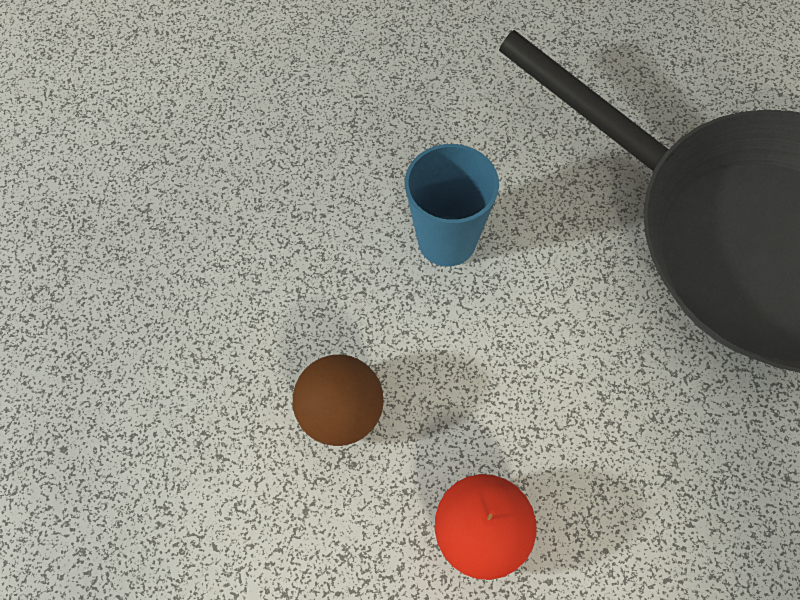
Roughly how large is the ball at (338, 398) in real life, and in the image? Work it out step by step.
True size ≈ 6.4 cm
Endpoints: (305, 432), (369, 368)
Apparent size = √((369 − 305)² + (432 − 368)²) = 91 px
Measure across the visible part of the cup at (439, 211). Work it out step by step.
True size ≈ 9.4 cm
Endpoints: (422, 253), (467, 146)
Apparent size = √((467 − 422)² + (253 − 146)²) = 116 px
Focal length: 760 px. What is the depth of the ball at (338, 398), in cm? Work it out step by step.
Depth = focal length × true size / apparent size = 760 × 6.4 / 91 = 53.5 cm
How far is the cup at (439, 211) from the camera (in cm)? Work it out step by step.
Depth = focal length × true size / apparent size = 760 × 9.4 / 116 = 61.6 cm
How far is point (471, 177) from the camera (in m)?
0.606
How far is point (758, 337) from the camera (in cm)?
60.5
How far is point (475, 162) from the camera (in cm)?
59.0
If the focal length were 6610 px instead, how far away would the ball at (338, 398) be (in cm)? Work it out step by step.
Depth = focal length × true size / apparent size = 6610 × 6.4 / 91 = 464.9 cm
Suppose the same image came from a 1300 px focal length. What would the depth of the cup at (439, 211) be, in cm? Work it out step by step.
Depth = focal length × true size / apparent size = 1300 × 9.4 / 116 = 105.3 cm
